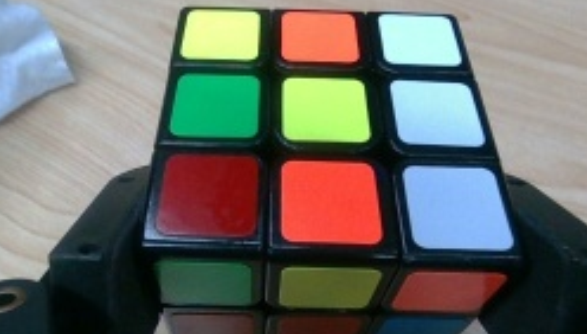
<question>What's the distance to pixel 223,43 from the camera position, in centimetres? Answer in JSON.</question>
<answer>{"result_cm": 8.4}</answer>
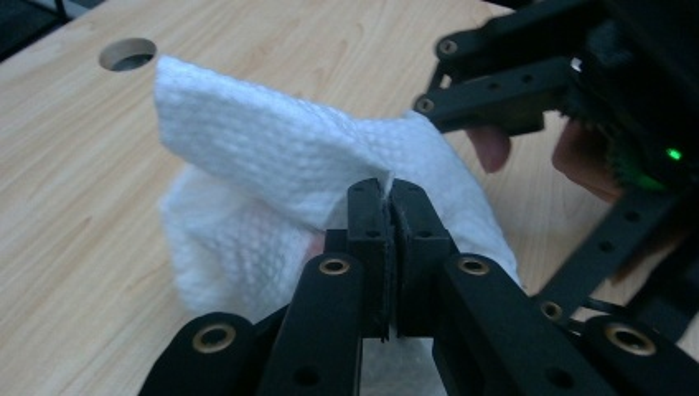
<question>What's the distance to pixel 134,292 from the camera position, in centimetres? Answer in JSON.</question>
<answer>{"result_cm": 20.6}</answer>
